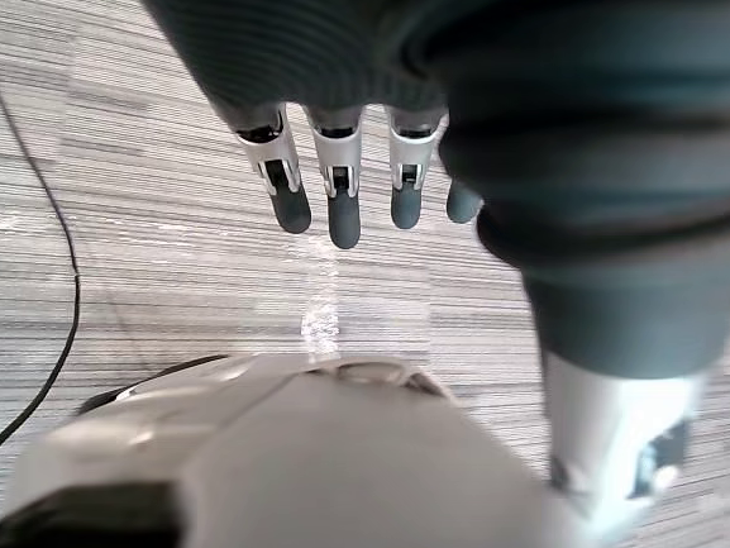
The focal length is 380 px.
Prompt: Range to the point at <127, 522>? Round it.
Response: The depth is 0.07 m.

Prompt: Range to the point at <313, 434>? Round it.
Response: The depth is 0.13 m.

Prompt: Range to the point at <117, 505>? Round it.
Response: The depth is 0.08 m.

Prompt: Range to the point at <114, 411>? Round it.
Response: The depth is 0.20 m.

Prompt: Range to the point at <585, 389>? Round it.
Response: The depth is 0.06 m.

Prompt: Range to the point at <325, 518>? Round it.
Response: The depth is 0.09 m.

